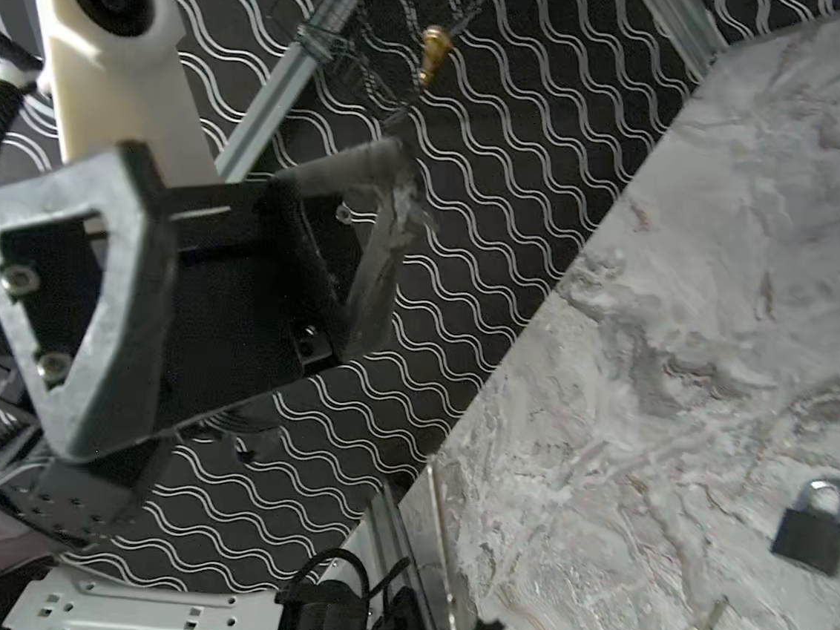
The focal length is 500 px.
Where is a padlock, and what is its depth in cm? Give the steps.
Position in the image: (811, 540)
Edges: (801, 565), (835, 478)
Apparent span = √((835 − 801)² + (565 − 478)²) = 93 px
Actual span ≈ 5.7 cm
Distance from the camera = focal length × actual span ÷ apparent span = 500 × 5.7 ÷ 93 = 30.6 cm
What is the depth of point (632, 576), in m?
0.366
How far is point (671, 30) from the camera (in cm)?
67.7
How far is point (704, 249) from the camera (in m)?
0.480
